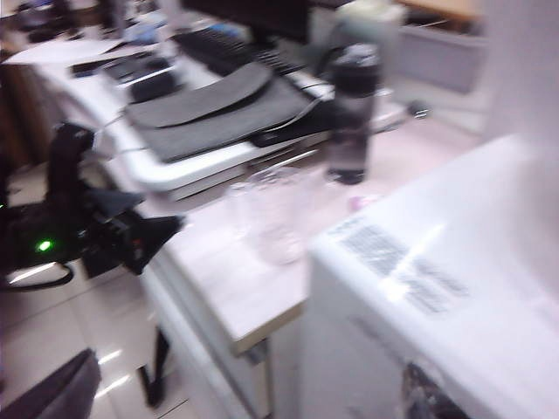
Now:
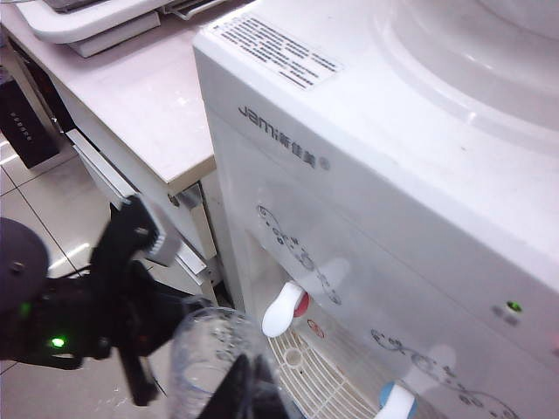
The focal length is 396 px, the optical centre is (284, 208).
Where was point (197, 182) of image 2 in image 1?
[266, 338]
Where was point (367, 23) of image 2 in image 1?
[484, 242]
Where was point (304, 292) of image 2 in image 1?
out of view
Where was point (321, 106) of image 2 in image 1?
[453, 342]
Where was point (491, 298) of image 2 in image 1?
out of view
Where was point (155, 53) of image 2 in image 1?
[235, 202]
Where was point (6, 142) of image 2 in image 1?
hidden
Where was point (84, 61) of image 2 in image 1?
[172, 204]
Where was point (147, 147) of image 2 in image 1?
[220, 298]
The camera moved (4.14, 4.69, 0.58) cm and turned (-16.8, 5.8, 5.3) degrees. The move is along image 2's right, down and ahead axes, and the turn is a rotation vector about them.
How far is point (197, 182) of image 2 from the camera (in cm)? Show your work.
Same point in image 1: (266, 338)
Lens distortion: small
Without the rotation = (266, 338) rotated by (16.8, -5.8, -5.3) degrees = (234, 221)
Shift in y = 221 − 182 = 39 px
Pixels from centre = 221 − 208 = 13 px
Depth = (focal length × move down − pixels from centre × move ahead) / shift = (396 × 4.69 − 13 × 0.58) / 39 = (1857.24 − 7.54) / 39 = 1849.7 / 39 = 47.4 cm
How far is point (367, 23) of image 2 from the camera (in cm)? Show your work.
Same point in image 1: (484, 242)
Lens distortion: small
Without the rotation = (484, 242) rotated by (16.8, -5.8, -5.3) degrees = (437, 109)
Shift in y = 109 − 23 = 86 px
Pixels from centre = 109 − 208 = -99 px
Depth = (focal length × move down − pixels from centre × move ahead) / shift = (396 × 4.69 − (-99) × 0.58) / 86 = (1857.24 − (-57.42)) / 86 = 1914.66 / 86 = 22.3 cm
